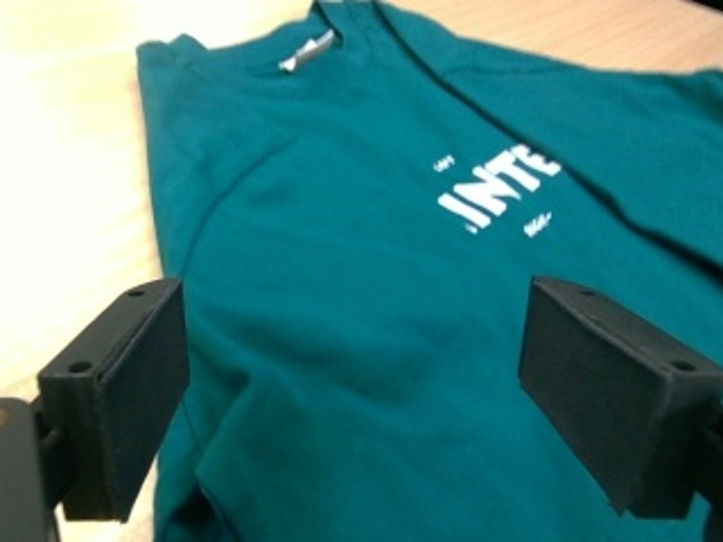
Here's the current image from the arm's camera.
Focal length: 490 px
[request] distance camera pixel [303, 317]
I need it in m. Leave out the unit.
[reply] 0.163
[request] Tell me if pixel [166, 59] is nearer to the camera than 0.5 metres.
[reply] Yes
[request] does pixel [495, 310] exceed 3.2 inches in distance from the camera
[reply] Yes
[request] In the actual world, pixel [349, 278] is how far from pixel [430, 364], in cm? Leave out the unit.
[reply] 4.2
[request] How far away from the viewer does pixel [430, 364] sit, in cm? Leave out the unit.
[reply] 16.1
